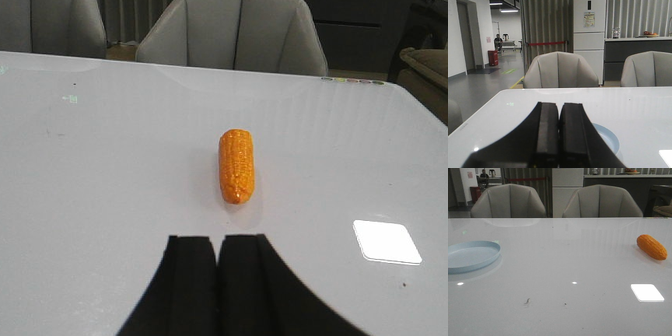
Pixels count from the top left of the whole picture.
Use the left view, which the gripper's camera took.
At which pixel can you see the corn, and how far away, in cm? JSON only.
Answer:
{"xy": [236, 165], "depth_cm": 42.7}

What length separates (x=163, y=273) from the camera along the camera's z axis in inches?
3.70

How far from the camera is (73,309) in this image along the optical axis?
0.293 meters

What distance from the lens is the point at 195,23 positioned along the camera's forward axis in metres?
0.977

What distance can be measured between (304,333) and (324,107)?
68.5 cm

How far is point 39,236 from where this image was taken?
1.168 feet

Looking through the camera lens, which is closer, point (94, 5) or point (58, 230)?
point (58, 230)

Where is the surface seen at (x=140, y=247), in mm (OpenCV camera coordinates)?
(-78, 73, 356)

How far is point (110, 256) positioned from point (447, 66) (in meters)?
1.410

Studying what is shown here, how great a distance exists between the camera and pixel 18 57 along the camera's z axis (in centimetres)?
84.1

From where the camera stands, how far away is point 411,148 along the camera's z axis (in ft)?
1.933

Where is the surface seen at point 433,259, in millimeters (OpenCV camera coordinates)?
(199, 87, 376)

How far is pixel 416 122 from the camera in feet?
2.243

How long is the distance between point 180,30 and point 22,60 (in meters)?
0.380

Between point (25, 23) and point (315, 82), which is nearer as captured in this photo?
point (315, 82)

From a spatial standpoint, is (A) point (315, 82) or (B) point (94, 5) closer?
(A) point (315, 82)

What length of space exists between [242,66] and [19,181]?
27.64 inches

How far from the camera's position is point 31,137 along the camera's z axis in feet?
1.708
